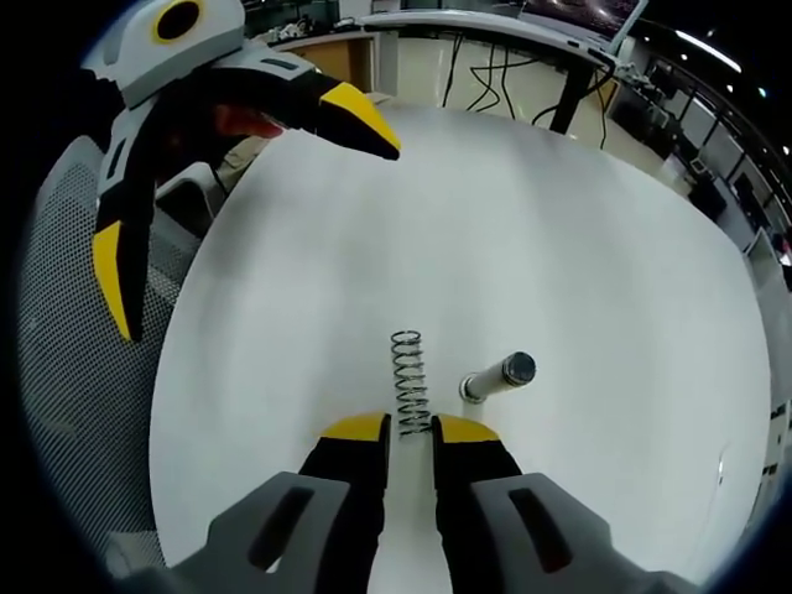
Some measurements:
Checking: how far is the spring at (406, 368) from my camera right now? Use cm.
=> It's roughly 13.8 centimetres from the lens.
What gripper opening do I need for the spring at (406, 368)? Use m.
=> It measures about 0.016 metres.
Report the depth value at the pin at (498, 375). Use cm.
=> I'd say 9.0 centimetres.
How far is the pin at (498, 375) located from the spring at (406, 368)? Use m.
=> 0.059 metres or so.
